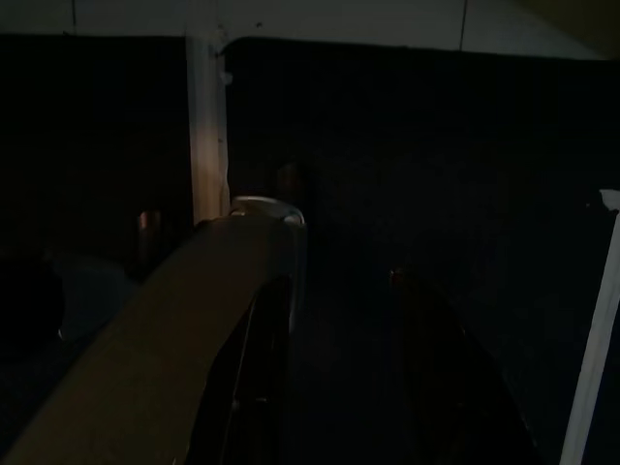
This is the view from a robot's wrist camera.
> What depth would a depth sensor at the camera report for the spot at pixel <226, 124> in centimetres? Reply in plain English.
It's roughly 62.0 cm from the lens.
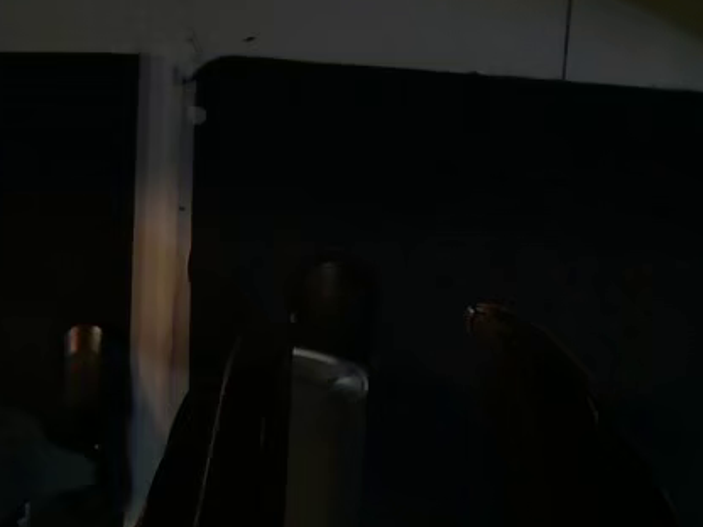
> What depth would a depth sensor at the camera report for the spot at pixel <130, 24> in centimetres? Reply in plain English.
It's roughly 67.7 cm from the lens.
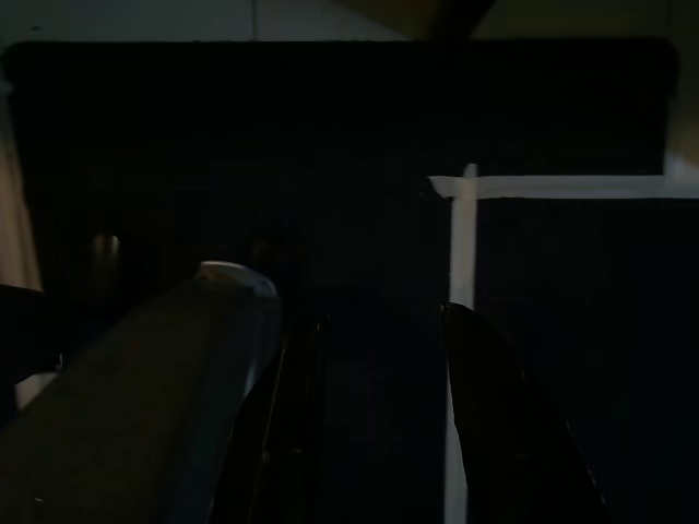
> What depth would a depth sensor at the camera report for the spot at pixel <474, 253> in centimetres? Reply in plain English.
It's roughly 65.4 cm from the lens.
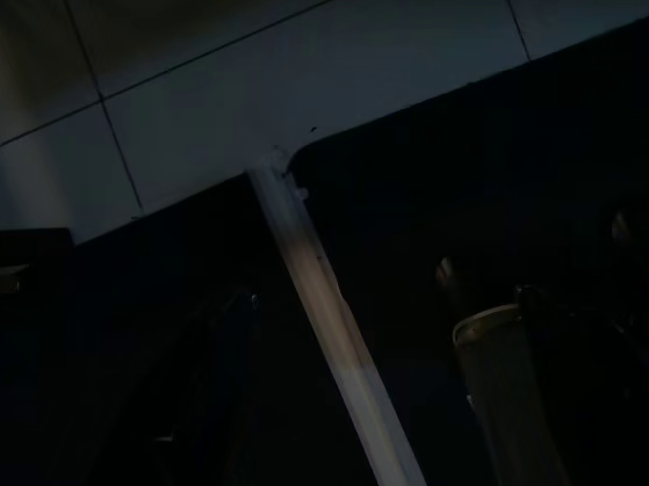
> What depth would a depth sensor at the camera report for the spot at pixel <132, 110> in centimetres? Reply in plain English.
It's roughly 71.7 cm from the lens.
